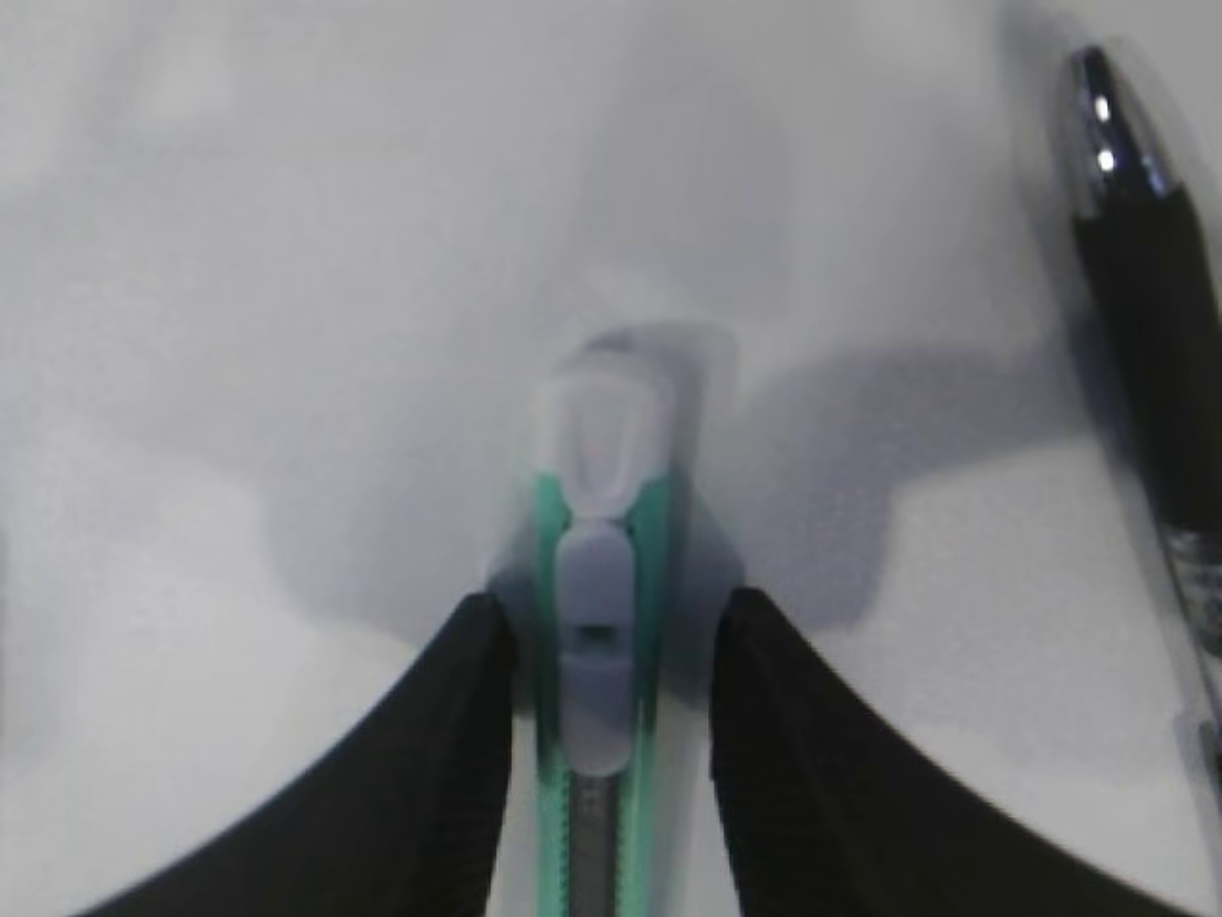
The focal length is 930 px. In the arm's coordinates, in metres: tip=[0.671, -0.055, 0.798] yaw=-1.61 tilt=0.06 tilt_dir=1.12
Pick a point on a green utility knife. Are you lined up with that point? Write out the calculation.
Green utility knife: pixel (608, 402)
Going straight down, the gripper lands at: (605, 620)
Offset right in the image ≈ 0.001 m
Offset up in the image ≈ 0.033 m
Image right, in the arm's axes = (cos(yaw), sin(yaw)) = (cos(-1.61), sin(-1.61)) = (-0.039, -0.999)
Image up, in the arm's axes = (-sin(yaw), cos(yaw)) = (0.999, -0.039)
Move = offset right · image right + offset up · image up = 0.001 · (-0.039, -0.999) + 0.033 · (0.999, -0.039) = (0.033, -0.002) m
Goal = tip + move = (0.671, -0.055) + (0.033, -0.002) = (0.704, -0.057) m
Distance to move = √(0.033² + (-0.002)²) = 0.033 m
Lined up (within 0.02 m)? 0.033 ≥ 0.02, so no
